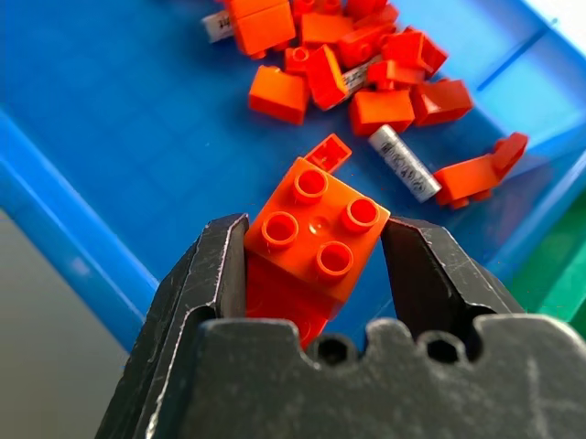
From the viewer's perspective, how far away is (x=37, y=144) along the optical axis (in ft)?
0.581

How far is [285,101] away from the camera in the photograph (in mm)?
190

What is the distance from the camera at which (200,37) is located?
0.684ft

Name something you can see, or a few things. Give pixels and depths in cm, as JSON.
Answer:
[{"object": "red-orange block", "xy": [313, 227], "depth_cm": 10.1}]

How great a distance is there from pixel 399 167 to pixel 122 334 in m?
0.155

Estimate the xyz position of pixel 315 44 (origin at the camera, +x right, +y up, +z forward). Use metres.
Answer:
(0.015, 0.099, 0.202)

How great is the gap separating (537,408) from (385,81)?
17.8 cm

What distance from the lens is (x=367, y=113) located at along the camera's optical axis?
193 millimetres

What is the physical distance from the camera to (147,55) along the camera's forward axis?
0.200m

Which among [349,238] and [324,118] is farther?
[324,118]

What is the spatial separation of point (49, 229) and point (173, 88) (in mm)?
123

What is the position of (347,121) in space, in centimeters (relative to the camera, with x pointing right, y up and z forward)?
(3.4, 5.6, 20.7)

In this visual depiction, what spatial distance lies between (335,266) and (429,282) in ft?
0.098

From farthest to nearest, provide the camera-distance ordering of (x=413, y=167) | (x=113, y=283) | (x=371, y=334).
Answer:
(x=413, y=167) → (x=113, y=283) → (x=371, y=334)

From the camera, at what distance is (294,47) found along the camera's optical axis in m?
0.211

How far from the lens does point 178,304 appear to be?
63 millimetres

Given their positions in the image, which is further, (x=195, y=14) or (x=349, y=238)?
(x=195, y=14)

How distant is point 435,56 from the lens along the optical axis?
0.201 meters
